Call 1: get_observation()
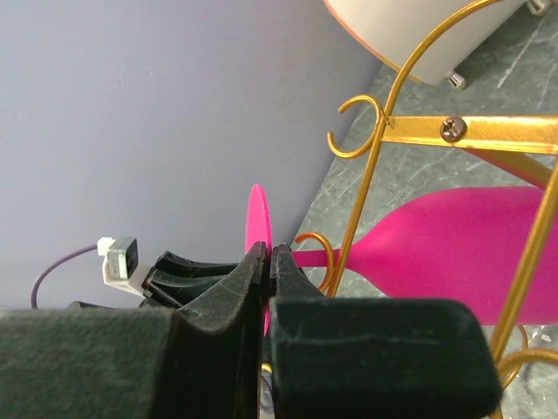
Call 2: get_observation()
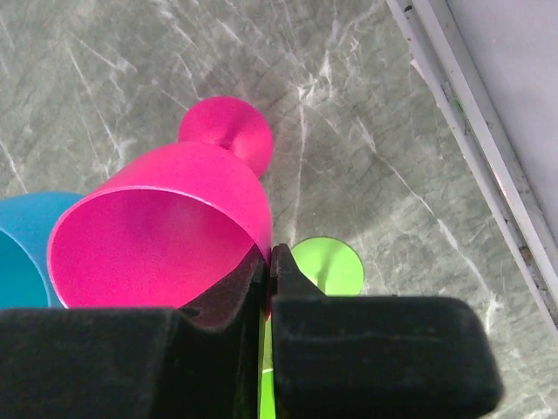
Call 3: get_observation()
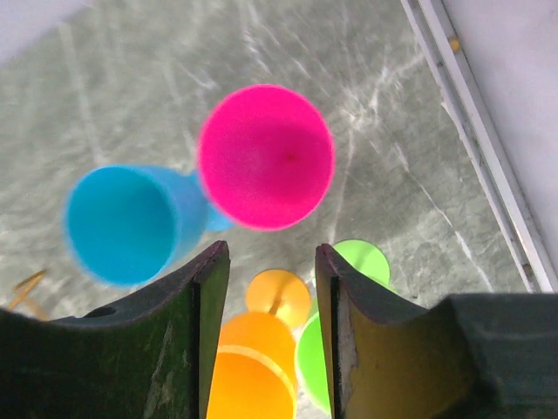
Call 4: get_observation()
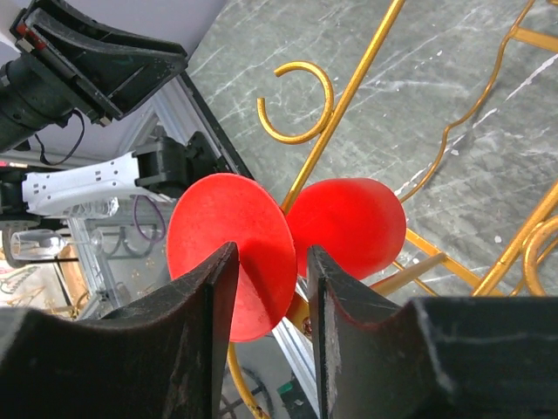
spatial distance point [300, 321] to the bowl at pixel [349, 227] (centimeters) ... 8.7
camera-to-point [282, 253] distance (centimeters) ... 14.2
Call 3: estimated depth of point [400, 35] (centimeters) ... 32.9
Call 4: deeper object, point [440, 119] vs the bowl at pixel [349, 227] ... point [440, 119]
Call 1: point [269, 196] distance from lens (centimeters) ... 81.4
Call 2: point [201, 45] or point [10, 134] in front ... point [201, 45]
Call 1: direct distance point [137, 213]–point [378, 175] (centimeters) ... 49.9
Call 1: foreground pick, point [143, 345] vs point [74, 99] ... point [143, 345]
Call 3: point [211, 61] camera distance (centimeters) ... 36.1
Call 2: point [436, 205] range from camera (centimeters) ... 28.7
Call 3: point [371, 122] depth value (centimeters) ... 34.5
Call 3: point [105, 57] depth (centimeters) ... 37.8
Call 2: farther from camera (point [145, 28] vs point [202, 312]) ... point [145, 28]
